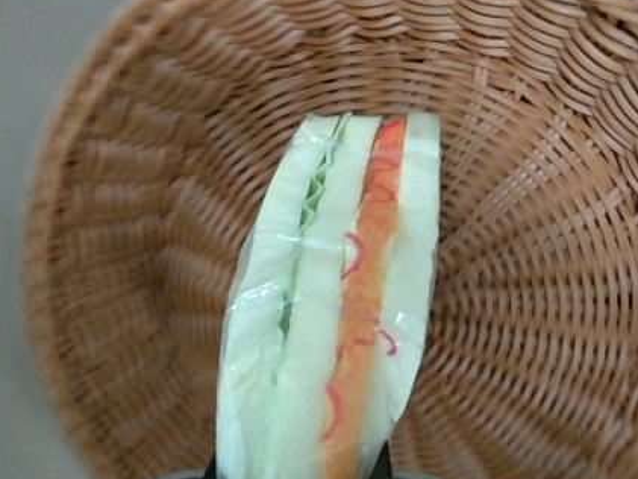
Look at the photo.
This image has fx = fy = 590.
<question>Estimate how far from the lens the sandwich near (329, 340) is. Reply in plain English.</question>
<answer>Estimated at 0.141 metres.</answer>
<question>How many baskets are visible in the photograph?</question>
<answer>There is one basket visible in the photograph.</answer>
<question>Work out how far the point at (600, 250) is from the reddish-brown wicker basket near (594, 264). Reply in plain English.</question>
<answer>About 0.006 metres apart.</answer>
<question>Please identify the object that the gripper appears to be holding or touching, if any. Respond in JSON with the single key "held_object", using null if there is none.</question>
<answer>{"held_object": "sandwich"}</answer>
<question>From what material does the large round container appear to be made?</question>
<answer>The container appears to be made of woven wicker.</answer>
